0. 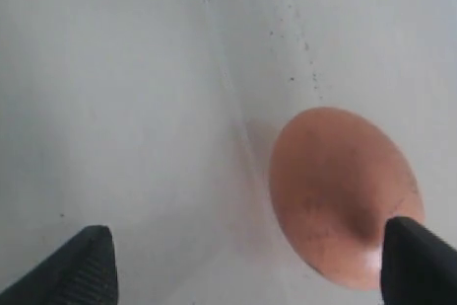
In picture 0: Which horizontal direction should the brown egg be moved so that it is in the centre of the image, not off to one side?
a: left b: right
a: left

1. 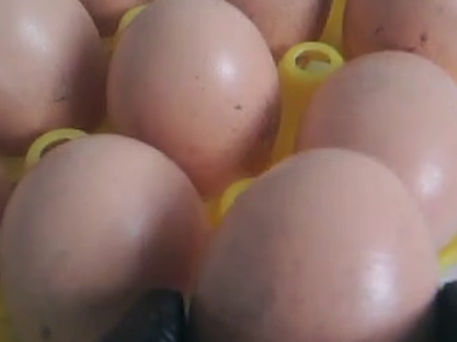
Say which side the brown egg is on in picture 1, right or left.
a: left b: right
b: right

